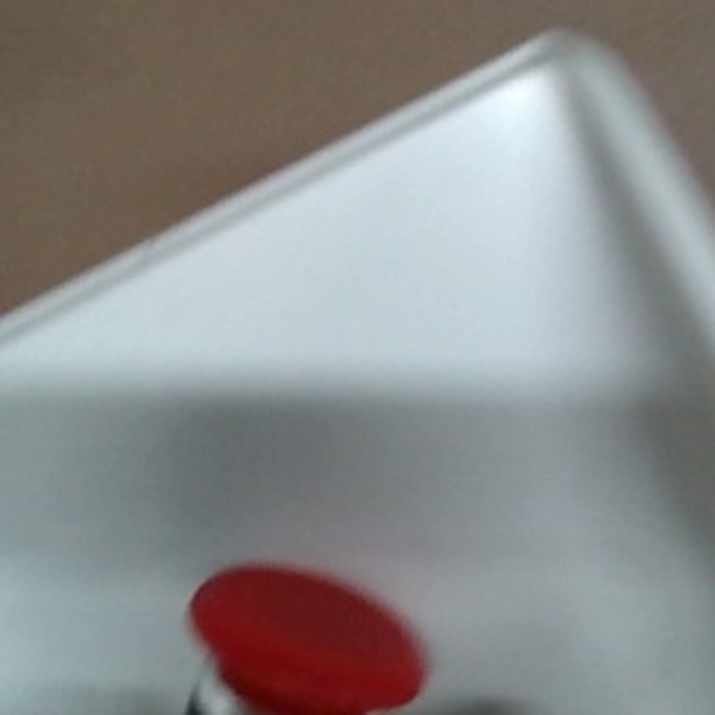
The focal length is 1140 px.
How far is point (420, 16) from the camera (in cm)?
32.6
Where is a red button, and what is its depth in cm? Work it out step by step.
Position in the image: (320, 657)
Edges: (198, 595), (408, 700)
Size in pixels = sqrt((408 - 198)^2 + (700 - 595)^2) = 235 px
Actual size: about 3.9 cm
Distance = focal length * actual size / size in pixels = 1140 * 3.9 / 235 = 18.9 cm
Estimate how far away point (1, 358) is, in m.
0.203
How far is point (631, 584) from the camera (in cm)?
20.2
